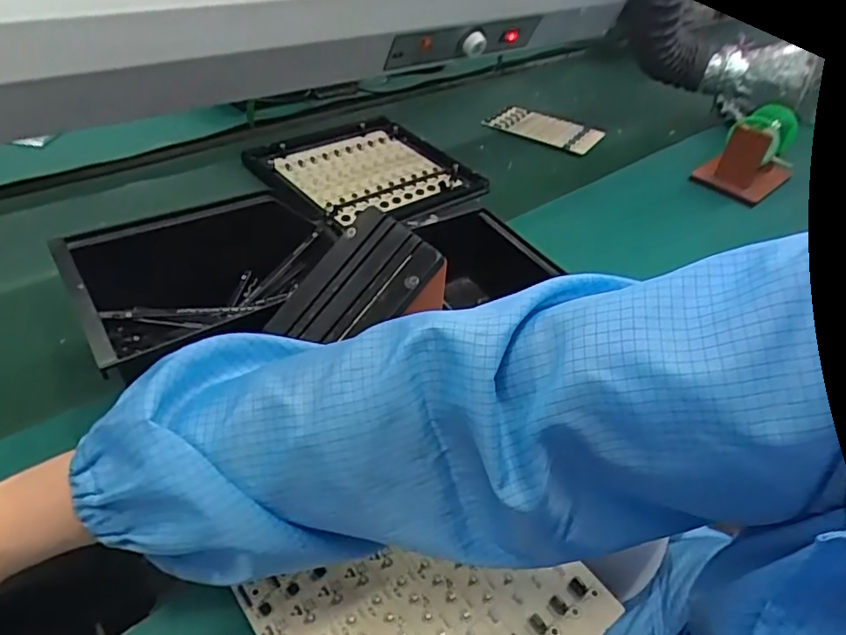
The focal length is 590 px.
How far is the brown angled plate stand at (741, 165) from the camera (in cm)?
84.1
